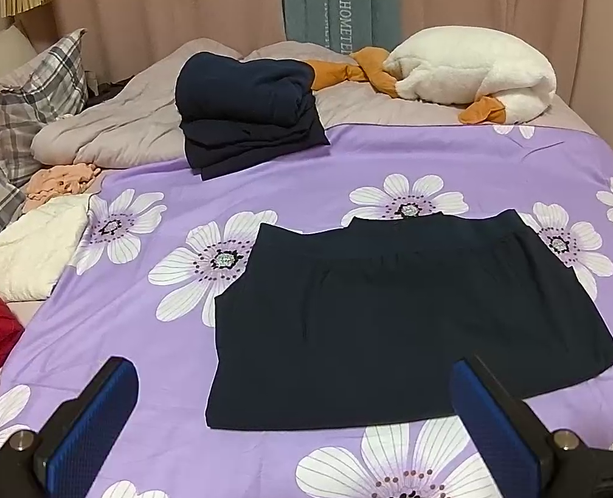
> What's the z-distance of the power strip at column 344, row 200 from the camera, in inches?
power strip not visible
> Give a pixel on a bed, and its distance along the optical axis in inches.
column 188, row 471, 14 inches
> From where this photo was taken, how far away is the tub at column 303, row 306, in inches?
no tub visible
